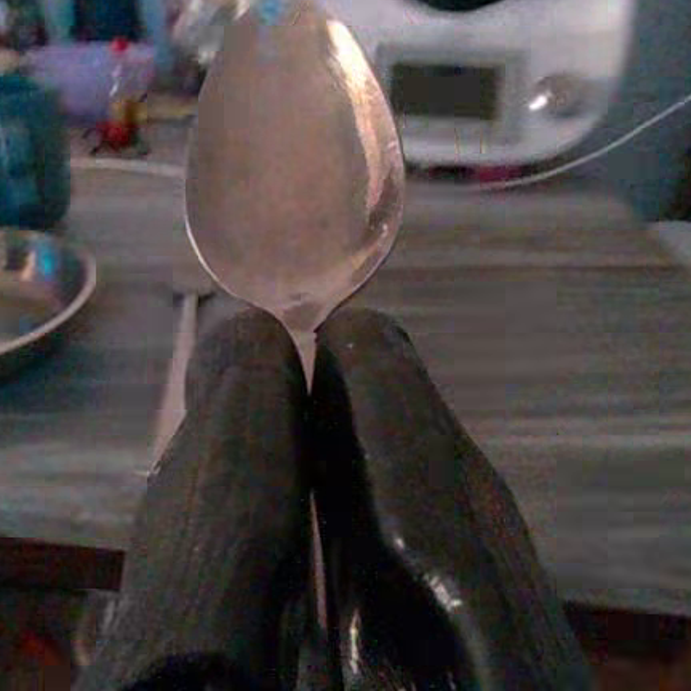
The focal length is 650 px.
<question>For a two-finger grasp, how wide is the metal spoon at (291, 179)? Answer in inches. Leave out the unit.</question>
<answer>1.8</answer>
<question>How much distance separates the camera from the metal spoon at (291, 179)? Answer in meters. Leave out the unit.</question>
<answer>0.121</answer>
